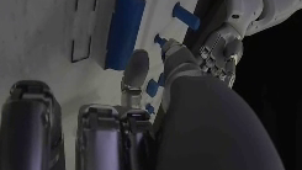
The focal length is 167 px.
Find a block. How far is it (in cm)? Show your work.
Position in the image: (125, 26)
Edges: (110, 27), (137, 32)
Apparent size = √((137 − 110)² + (32 − 27)²) = 27 px
Real size ≈ 2.5 cm
Distance from the camera = focal length × real size ÷ apparent size = 167 × 2.5 ÷ 27 = 15.5 cm
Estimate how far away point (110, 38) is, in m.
0.148
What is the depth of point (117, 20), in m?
0.137
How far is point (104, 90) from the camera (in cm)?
20.5
